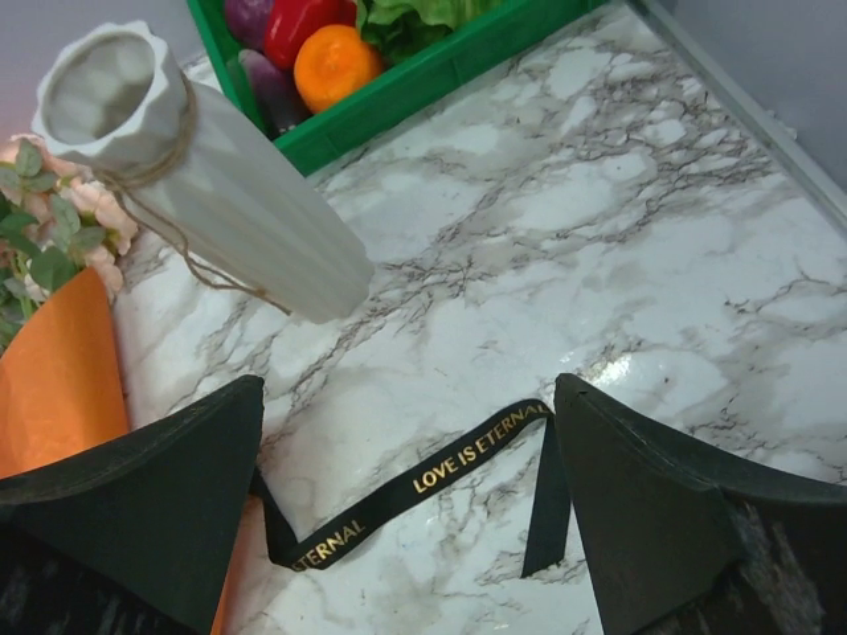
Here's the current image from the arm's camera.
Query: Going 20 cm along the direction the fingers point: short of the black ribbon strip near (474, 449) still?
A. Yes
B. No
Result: B. No
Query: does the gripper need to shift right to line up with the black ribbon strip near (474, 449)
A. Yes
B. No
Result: A. Yes
